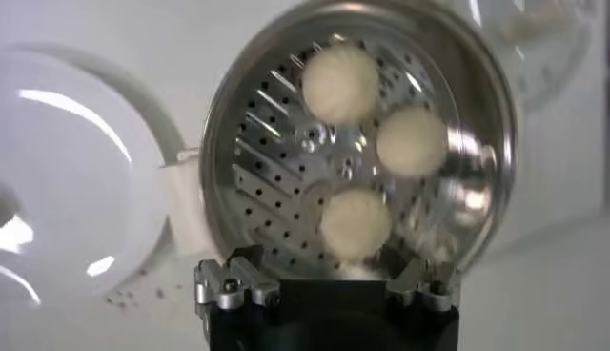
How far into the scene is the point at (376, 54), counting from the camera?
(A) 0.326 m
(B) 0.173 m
A

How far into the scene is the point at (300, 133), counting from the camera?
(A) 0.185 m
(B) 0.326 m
B

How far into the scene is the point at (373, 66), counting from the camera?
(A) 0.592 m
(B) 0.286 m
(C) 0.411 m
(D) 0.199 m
B

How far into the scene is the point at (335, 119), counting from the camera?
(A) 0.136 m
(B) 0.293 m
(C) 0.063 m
B

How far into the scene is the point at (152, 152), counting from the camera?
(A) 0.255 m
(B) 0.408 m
B

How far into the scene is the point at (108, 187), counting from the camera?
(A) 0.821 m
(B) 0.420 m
B

